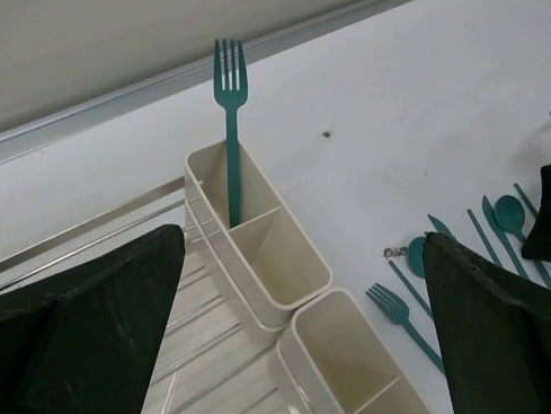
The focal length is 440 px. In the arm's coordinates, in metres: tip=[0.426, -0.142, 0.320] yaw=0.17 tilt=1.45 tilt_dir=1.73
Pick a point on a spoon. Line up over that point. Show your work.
Spoon: pixel (510, 213)
Spot straight below the gripper: (273, 354)
Error right in the picture ~ 0.275 m
Error up in the picture ~ 0.196 m
Picture right, in the arm's axes = (cos(yaw), sin(yaw)) = (cos(0.17), sin(0.17)) = (0.986, 0.169)
Picture up, in the arm's axes = (-sin(yaw), cos(yaw)) = (-0.169, 0.986)
Move = error right * picture right + error up * picture up = 0.275 * (0.986, 0.169) + 0.196 * (-0.169, 0.986) = (0.238, 0.240) m
New position = tip + move = (0.426, -0.142) + (0.238, 0.240) = (0.664, 0.098) m
Length of the move = sqrt(0.238**2 + 0.240**2) = 0.338 m
Lined up before the move (within 0.02 m)? 0.338 >= 0.02, so no
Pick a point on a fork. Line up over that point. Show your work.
Fork: pixel (230, 91)
Spot straight below the gripper: (273, 354)
Error right in the picture ~ -0.043 m
Error up in the picture ~ 0.150 m
Picture right, in the arm's axes = (cos(yaw), sin(yaw)) = (cos(0.17), sin(0.17)) = (0.986, 0.169)
Picture up, in the arm's axes = (-sin(yaw), cos(yaw)) = (-0.169, 0.986)
Move = error right * picture right + error up * picture up = -0.043 * (0.986, 0.169) + 0.150 * (-0.169, 0.986) = (-0.068, 0.141) m
New position = tip + move = (0.426, -0.142) + (-0.068, 0.141) = (0.358, -0.001) m
Length of the move = sqrt((-0.068)**2 + 0.141**2) = 0.157 m
Lined up before the move (within 0.02 m)? 0.157 >= 0.02, so no
